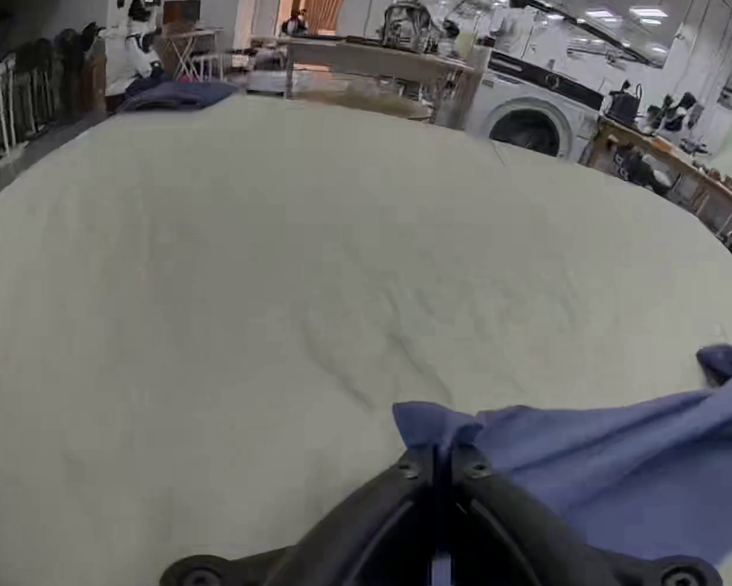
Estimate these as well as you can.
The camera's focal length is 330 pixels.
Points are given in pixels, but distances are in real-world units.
Tell me how far it is between pixel x=490, y=354 and pixel x=288, y=248.

230 mm.

How far does the camera sit from pixel x=355, y=214?

421 mm.

Does pixel x=704, y=150 appear closer to the camera than pixel x=402, y=140 in this picture?

No.

Relative to the camera, is pixel x=325, y=187 nearer than pixel x=288, y=248?

No.

How far from the camera would you say pixel x=490, y=354 is?

283 mm.

How far is pixel x=178, y=494 from where the picture was taken?

171 mm.

Could you work out the distance between pixel x=178, y=494 and pixel x=325, y=187?

404 mm.

